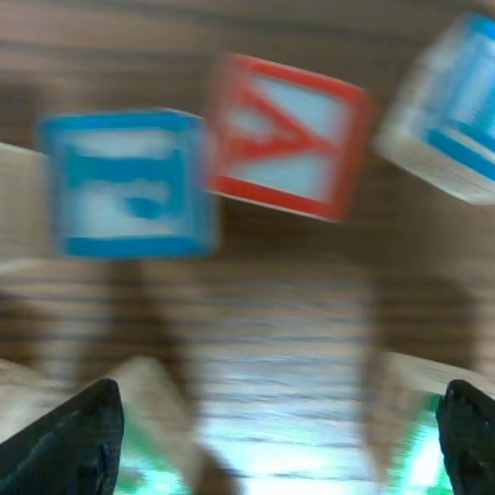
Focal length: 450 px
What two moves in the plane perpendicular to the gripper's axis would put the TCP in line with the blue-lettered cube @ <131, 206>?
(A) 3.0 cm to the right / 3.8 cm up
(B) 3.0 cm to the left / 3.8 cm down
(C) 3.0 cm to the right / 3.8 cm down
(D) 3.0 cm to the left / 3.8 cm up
(D)
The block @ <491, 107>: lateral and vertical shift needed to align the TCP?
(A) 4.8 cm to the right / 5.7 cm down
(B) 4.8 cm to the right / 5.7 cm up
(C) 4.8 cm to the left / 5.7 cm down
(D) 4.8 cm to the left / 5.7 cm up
(B)
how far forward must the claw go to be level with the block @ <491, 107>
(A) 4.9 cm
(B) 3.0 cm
(B)
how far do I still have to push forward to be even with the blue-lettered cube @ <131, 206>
1.8 cm
